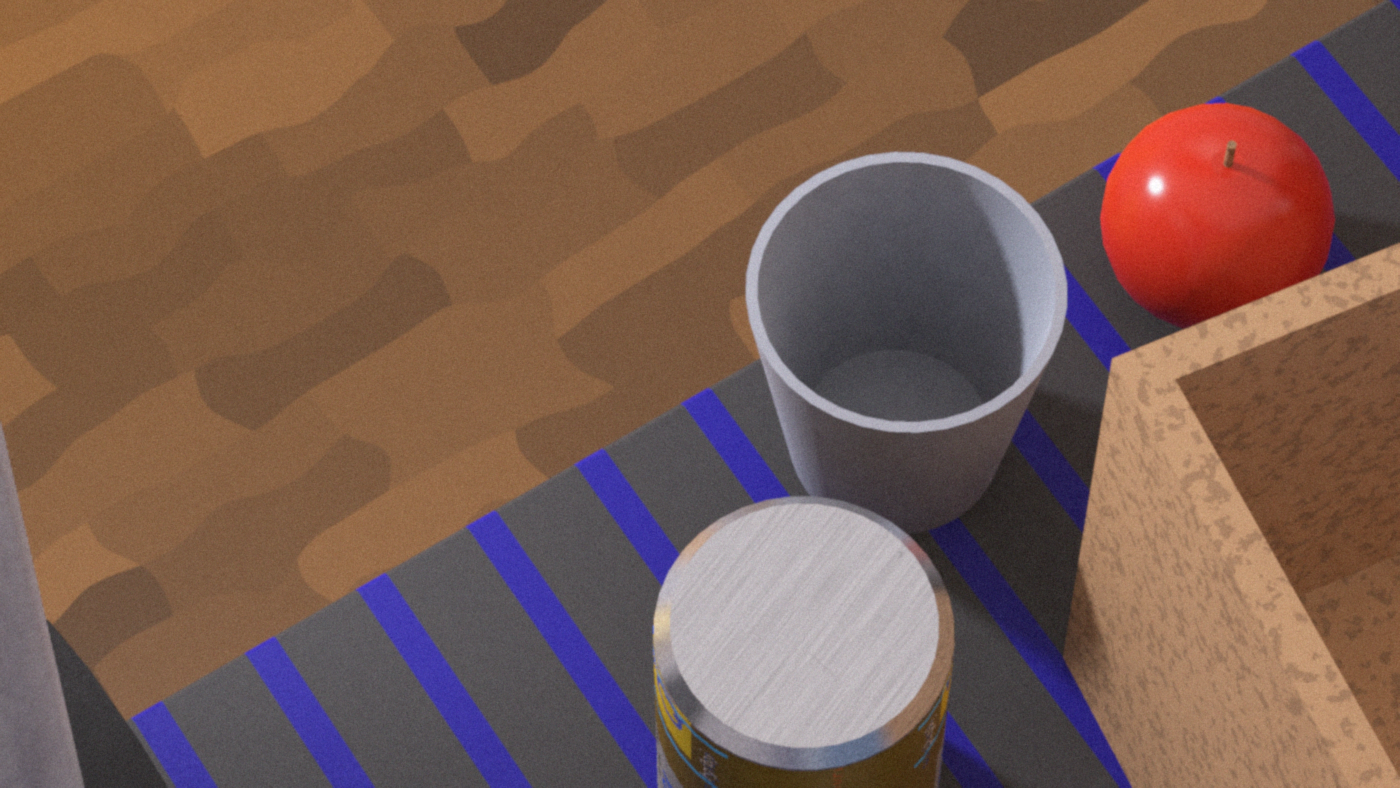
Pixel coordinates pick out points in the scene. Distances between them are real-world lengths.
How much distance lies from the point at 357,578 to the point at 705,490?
980 millimetres

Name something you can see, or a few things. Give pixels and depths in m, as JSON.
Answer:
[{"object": "cup", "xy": [904, 329], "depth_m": 1.232}]

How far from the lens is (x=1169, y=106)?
231.3 centimetres

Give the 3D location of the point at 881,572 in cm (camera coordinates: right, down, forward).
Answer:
(4.5, 4.4, 109.0)

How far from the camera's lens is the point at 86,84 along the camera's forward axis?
2322 mm

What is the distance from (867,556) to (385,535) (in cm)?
112.3

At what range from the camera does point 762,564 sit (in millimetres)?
1091

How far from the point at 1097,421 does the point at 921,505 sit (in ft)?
0.22

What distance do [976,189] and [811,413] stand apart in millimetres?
79

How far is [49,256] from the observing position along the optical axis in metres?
2.27

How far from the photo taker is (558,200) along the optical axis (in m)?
2.29

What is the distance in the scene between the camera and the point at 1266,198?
1.20 m

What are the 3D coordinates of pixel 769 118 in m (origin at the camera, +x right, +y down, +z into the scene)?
(0.036, -0.144, 2.311)

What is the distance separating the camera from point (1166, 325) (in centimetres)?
124.8

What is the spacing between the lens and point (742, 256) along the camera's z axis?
7.453 feet

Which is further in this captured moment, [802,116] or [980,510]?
[802,116]

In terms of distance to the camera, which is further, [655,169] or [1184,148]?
[655,169]

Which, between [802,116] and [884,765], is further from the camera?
[802,116]
